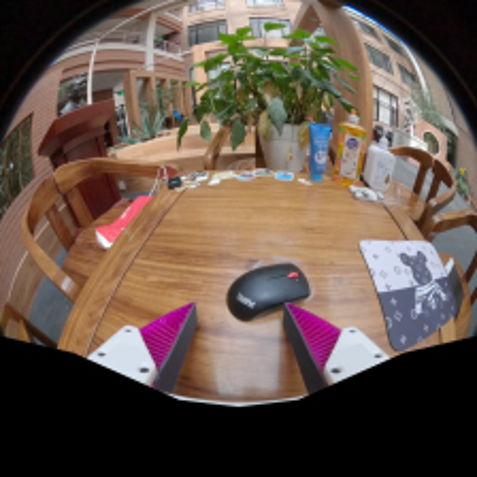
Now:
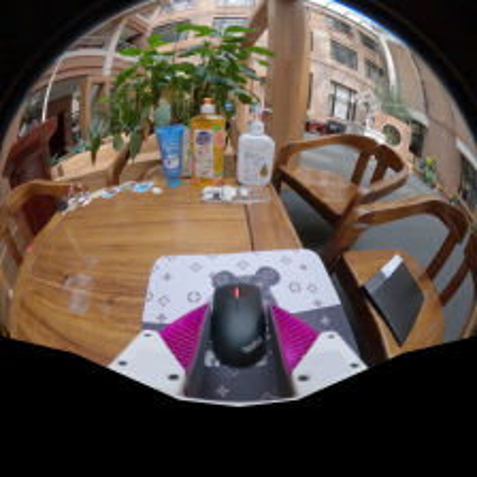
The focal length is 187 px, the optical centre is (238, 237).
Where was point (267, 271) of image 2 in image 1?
[421, 254]
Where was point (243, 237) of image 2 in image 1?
[396, 231]
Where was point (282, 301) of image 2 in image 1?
[432, 273]
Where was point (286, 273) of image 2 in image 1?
[427, 255]
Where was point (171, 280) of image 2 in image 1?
[378, 258]
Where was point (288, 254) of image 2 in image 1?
[423, 244]
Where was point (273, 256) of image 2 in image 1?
[418, 245]
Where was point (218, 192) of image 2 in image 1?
[364, 192]
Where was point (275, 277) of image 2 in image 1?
[424, 258]
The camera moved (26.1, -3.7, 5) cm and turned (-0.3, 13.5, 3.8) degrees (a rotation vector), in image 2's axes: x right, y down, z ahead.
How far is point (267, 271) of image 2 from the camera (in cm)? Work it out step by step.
Same point in image 1: (421, 254)
Lens distortion: too large to triangulate
Depth by eye ~ 25.3 cm
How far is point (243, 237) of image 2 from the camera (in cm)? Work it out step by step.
Same point in image 1: (396, 231)
Lens distortion: too large to triangulate
Depth by eye ~ 31.4 cm
